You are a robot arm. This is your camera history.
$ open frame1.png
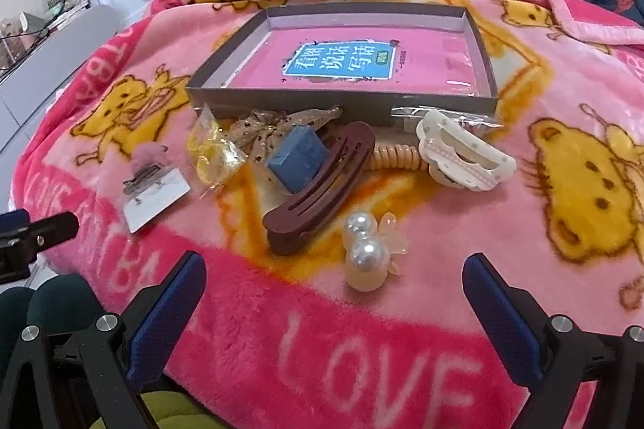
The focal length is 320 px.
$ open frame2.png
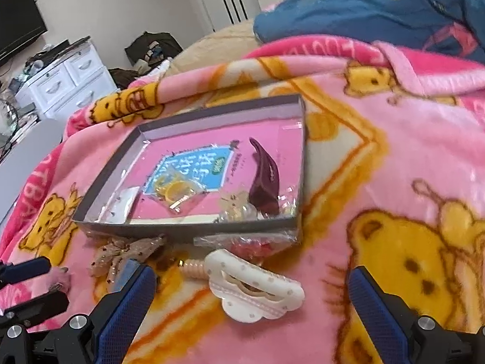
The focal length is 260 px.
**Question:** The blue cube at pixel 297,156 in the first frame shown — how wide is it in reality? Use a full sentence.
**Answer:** The width across the blue cube at pixel 297,156 in the first frame shown works out to 44 mm.

